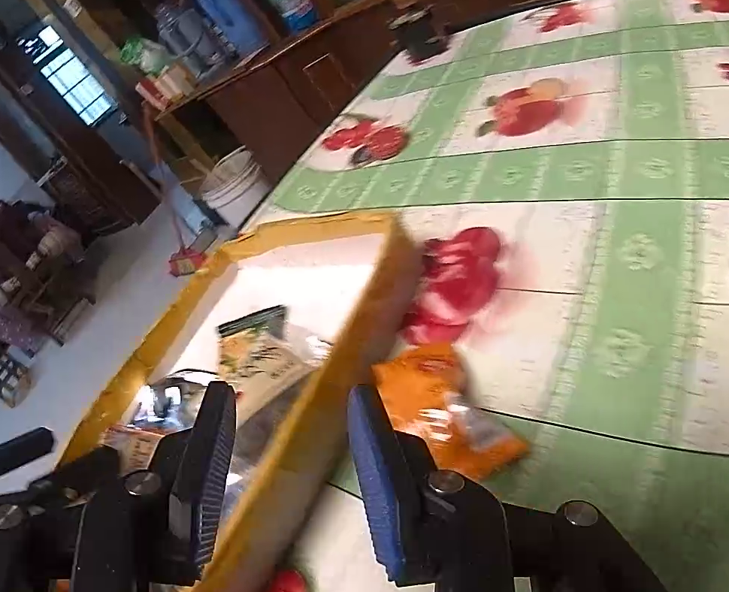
The distance separating the orange pack at (447, 421) and point (525, 336) is roughly 6.2 cm.
Seen from the camera, of point (50, 220) and the orange pack at (447, 421) the further one is point (50, 220).
The camera sees the green fruit-print tablecloth at (612, 300) at a depth of 19.8 cm.
Point (270, 213) appears at a camera distance of 42.1 cm.
Looking through the camera, point (525, 336) is about 21.4 cm away.
The segment joining the green fruit-print tablecloth at (612, 300) and point (50, 220) has a length of 362.7 cm.
Measured in 3D, the distance from point (143, 312) to point (213, 295) is 221.0 cm.
With point (422, 59) set to zero depth, point (143, 312) sits at 177.6 cm.
